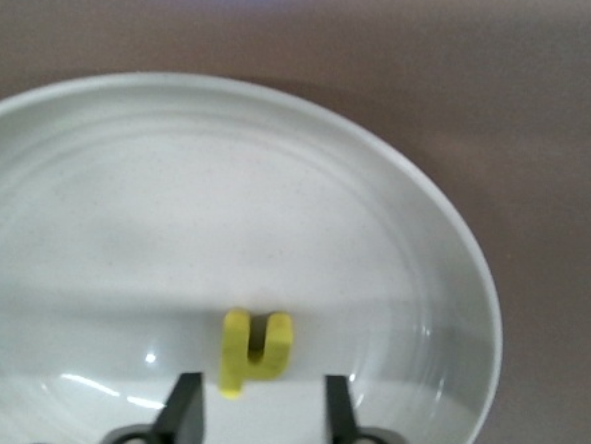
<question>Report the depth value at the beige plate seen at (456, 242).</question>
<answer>I'd estimate 14.7cm.</answer>
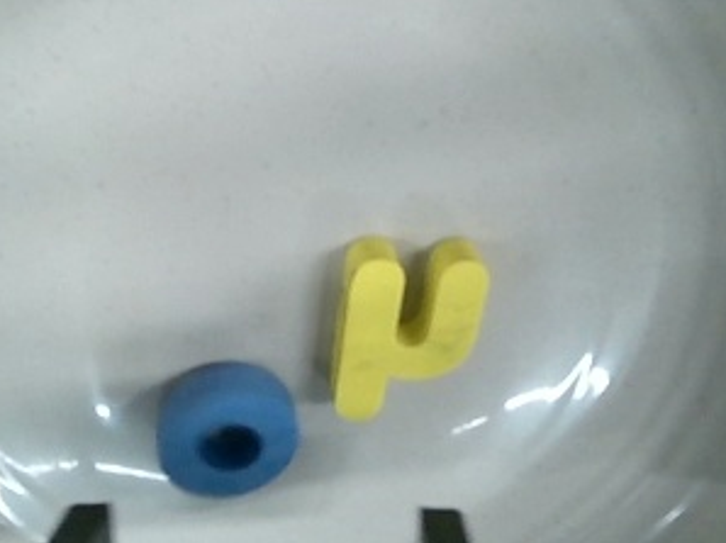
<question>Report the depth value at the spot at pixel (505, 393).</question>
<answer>I'd estimate 18.3cm.</answer>
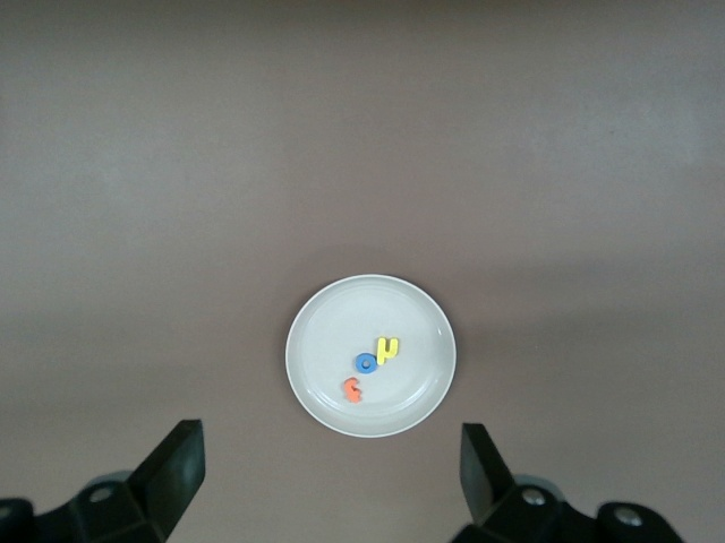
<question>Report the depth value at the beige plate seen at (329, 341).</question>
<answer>I'd estimate 52.6cm.</answer>
